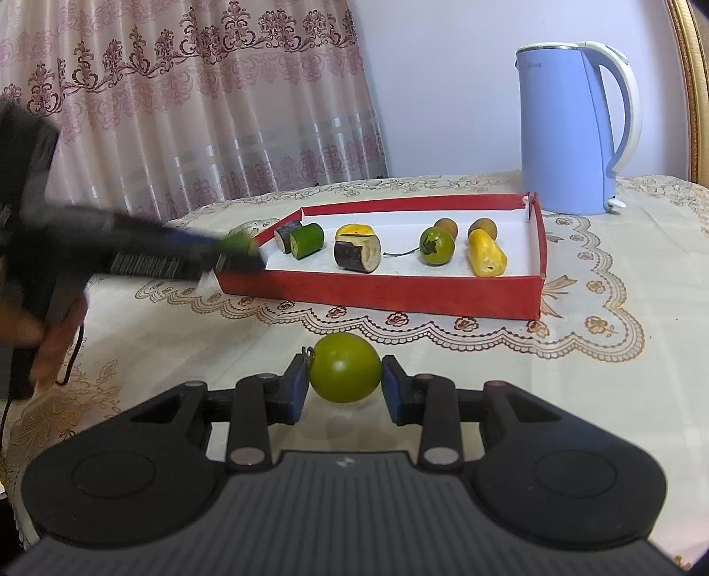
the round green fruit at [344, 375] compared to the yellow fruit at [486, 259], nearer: The round green fruit
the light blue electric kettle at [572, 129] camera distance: 309 mm
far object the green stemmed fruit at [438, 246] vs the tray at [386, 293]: The green stemmed fruit
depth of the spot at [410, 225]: 403 mm
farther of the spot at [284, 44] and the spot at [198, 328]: The spot at [284, 44]
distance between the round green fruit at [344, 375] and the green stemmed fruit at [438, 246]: 192 mm
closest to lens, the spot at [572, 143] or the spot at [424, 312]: The spot at [424, 312]
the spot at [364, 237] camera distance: 308 mm
